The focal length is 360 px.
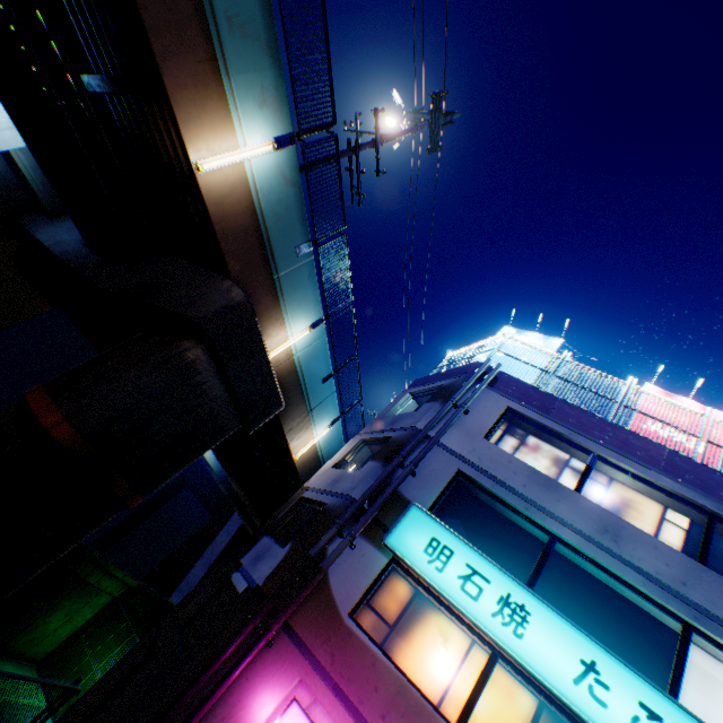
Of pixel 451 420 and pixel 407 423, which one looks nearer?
pixel 451 420

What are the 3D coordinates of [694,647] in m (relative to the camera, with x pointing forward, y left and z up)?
(7.62, -7.01, -6.04)

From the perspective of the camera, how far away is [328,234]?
10203 mm

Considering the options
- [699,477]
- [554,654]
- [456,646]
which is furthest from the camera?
[699,477]

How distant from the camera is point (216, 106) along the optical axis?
22.6 ft

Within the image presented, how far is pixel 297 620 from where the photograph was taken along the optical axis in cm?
789

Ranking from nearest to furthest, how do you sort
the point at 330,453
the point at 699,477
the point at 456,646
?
the point at 456,646 → the point at 699,477 → the point at 330,453

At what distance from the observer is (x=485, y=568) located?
8.31 metres

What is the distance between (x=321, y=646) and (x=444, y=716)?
2602mm

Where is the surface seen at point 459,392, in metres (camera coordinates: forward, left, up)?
(11.90, -3.22, -1.02)

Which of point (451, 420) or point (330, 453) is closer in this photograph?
point (451, 420)

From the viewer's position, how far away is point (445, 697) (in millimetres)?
7305

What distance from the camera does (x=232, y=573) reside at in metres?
10.2

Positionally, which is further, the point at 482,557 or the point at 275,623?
the point at 482,557

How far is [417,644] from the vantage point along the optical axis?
795 centimetres

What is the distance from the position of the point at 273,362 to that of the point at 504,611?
332 inches

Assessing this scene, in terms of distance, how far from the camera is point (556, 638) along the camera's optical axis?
288 inches

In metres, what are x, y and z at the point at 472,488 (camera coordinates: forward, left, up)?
(10.38, -3.20, -3.65)

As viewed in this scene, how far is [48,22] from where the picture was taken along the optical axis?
22.7ft

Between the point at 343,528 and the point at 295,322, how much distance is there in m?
5.89

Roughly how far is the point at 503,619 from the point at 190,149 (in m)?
11.3

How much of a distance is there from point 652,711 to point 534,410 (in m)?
6.97

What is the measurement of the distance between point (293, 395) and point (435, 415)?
15.7 ft
